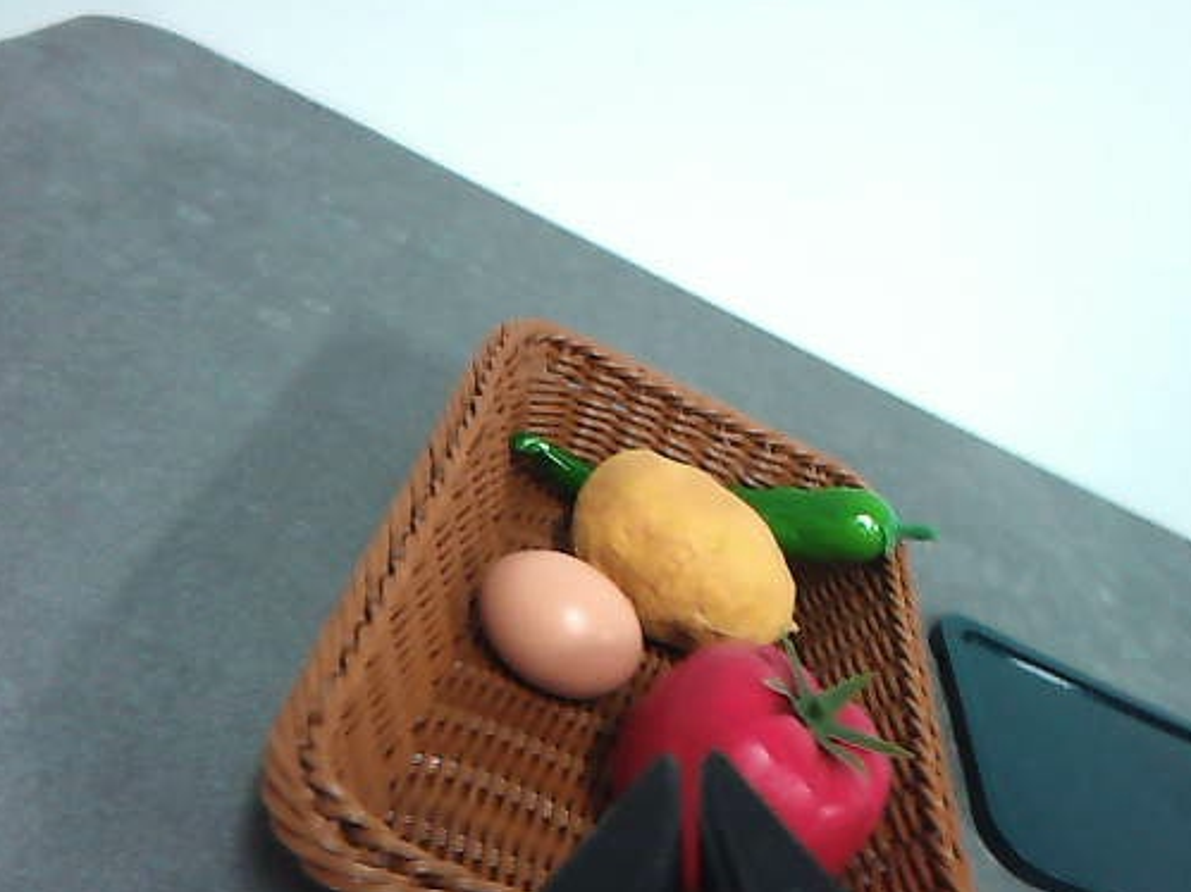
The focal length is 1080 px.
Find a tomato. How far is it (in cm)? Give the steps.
Location: (745, 702)
Edge pixels: (683, 658), (841, 868)
Span in pixels = √((841 - 683)² + (868 - 658)²) = 263 px
Real span ≈ 7.4 cm
Distance from the camera = focal length · real span / span in pixels = 1080 · 7.4 / 263 = 30.4 cm
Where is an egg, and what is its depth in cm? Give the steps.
Location: (559, 621)
Edge pixels: (482, 585), (638, 663)
Span in pixels = √((638 - 482)² + (663 - 585)²) = 174 px
Real span ≈ 5.7 cm
Distance from the camera = focal length · real span / span in pixels = 1080 · 5.7 / 174 = 35.4 cm
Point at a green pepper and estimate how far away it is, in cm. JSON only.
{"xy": [819, 523], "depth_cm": 44.7}
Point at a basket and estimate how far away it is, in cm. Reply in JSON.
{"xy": [430, 785], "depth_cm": 32.1}
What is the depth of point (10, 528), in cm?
32.7
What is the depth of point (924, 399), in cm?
81.3
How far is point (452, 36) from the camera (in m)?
0.667
